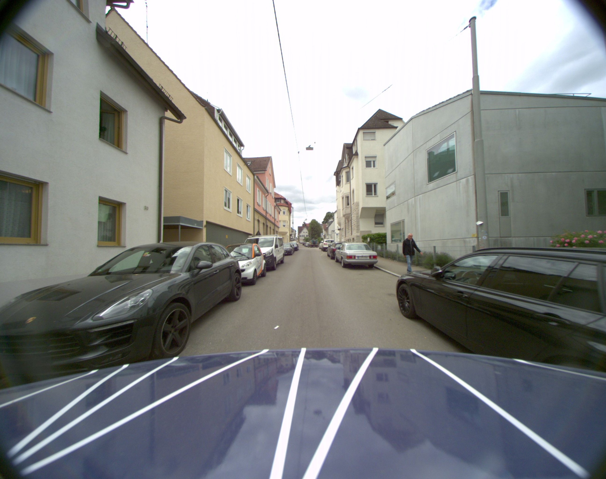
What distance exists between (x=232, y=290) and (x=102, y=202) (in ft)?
14.4

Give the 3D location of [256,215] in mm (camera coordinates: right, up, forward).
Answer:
(-5201, 2849, 23327)

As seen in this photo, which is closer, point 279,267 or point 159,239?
point 159,239

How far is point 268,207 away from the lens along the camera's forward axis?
99.0ft

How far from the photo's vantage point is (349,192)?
29.1 m

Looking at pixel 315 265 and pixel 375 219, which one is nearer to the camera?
pixel 315 265

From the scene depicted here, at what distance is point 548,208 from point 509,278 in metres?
11.7

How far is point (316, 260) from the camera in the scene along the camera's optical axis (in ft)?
55.8

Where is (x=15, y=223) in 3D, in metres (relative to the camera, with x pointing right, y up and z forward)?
(-5.94, 0.38, 4.37)

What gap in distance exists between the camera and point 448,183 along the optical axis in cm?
1118

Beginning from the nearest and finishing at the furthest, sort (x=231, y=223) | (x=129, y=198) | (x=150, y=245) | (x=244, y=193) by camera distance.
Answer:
(x=129, y=198), (x=150, y=245), (x=231, y=223), (x=244, y=193)

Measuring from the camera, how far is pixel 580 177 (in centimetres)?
959

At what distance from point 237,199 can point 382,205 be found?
51.6 ft

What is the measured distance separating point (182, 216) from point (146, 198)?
4.41m

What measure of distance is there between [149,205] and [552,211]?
16.8m

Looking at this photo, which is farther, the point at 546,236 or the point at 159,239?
the point at 546,236

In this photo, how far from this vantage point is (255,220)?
22603 mm

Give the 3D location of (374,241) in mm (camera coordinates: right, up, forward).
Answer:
(7007, 29, 21289)

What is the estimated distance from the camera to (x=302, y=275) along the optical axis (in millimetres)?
10040

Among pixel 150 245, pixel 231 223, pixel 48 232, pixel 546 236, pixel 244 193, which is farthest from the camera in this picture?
pixel 244 193

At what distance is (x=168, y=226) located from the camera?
9480 mm

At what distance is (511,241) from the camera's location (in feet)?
31.5

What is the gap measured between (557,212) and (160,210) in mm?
16907
